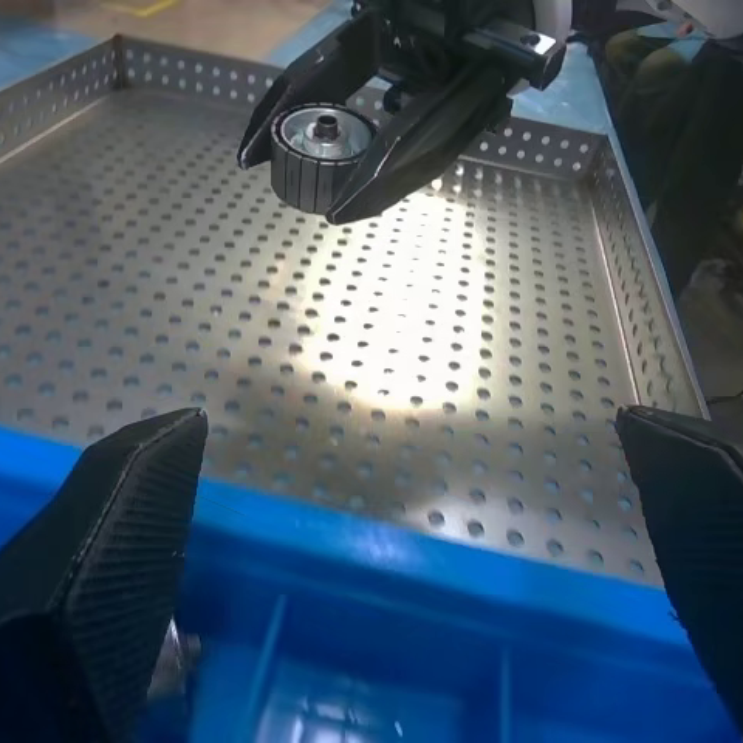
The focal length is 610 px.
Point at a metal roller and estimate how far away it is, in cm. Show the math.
Position in the image: (322, 140)
Edges: (280, 199), (338, 106)
Span in pixels = sqrt((338 - 280)^2 + (199 - 106)^2) = 110 px
True span ≈ 3.8 cm
Depth = focal length * true span / span in pixels = 610 * 3.8 / 110 = 21.1 cm
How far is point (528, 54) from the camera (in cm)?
20.1
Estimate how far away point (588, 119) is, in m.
0.58
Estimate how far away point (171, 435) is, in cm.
9.0
